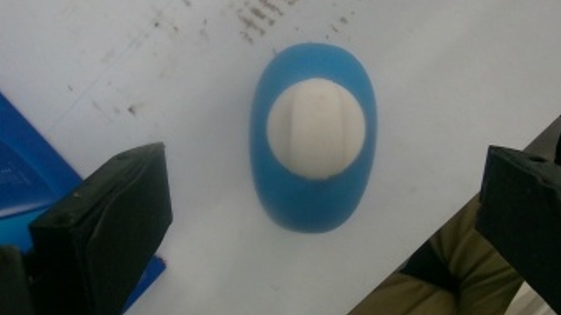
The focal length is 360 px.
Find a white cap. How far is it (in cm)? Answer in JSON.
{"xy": [317, 125], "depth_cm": 11.1}
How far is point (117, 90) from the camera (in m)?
0.311
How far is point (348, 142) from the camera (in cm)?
11.5
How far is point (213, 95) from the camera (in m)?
0.309
